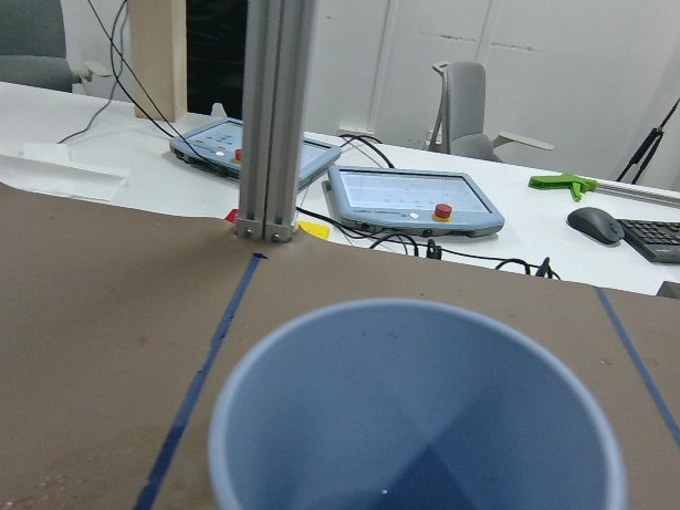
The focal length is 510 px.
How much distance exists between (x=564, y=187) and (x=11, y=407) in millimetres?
1124

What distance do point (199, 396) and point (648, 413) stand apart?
0.38 meters

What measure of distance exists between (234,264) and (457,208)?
1.641ft

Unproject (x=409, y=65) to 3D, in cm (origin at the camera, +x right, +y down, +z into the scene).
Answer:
(31.8, -86.4, 233.0)

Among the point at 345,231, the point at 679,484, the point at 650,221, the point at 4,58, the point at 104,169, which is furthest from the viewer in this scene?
the point at 4,58

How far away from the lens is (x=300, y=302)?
20.05 inches

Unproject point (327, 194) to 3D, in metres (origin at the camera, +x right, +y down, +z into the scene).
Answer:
(-0.023, -0.115, 0.964)

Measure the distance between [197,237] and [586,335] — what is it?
43.6cm

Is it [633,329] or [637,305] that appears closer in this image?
[633,329]

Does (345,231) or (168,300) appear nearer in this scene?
(168,300)

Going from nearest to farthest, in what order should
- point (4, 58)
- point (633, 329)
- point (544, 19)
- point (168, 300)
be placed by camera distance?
point (168, 300) < point (633, 329) < point (4, 58) < point (544, 19)

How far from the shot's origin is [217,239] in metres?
0.59

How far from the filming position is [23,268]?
49.9cm

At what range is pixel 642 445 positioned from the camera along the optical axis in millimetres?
412

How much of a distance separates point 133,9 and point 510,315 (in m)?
0.99

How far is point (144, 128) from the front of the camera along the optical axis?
1.13 meters

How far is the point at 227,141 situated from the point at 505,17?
1.68 metres

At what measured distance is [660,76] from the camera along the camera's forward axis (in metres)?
2.25

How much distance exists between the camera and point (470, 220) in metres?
0.89

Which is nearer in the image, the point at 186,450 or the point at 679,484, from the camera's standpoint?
the point at 186,450

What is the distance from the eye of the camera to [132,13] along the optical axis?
1064mm

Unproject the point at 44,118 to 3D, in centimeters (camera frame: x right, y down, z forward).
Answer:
(-63.9, -29.5, 110.7)

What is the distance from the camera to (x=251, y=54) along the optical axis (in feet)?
1.60
